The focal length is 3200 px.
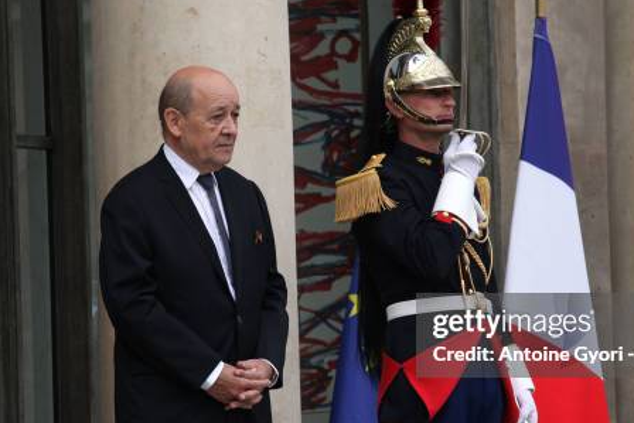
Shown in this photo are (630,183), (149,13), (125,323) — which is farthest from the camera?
(630,183)

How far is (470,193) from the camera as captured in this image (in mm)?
10635

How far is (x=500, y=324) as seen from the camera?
11.1 m

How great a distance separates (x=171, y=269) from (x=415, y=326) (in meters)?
1.47

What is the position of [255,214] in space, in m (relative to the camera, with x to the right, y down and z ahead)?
(-0.19, 0.01, 10.00)

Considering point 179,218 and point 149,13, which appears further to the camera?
point 149,13

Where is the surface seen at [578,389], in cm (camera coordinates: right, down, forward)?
(104, 71, 1272)

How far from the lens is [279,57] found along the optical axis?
12034 mm

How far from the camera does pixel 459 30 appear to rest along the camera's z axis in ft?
50.9

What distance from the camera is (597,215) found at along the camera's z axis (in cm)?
1547

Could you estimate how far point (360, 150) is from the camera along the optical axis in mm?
11401

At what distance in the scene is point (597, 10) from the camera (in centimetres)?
1572

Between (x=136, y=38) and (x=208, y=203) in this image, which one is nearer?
(x=208, y=203)

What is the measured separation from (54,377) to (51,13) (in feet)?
5.99

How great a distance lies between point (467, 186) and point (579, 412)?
233 centimetres

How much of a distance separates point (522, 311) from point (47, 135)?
4.38 m

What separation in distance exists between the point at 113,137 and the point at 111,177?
0.16m

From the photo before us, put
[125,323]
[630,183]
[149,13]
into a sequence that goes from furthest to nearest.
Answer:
[630,183] > [149,13] > [125,323]

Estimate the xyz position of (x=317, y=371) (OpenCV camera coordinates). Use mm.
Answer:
(3, 772, 15413)

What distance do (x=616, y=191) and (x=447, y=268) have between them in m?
4.01

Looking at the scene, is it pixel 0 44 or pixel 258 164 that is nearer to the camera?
pixel 258 164

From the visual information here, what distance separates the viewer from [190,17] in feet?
38.6

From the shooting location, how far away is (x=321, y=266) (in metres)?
15.6
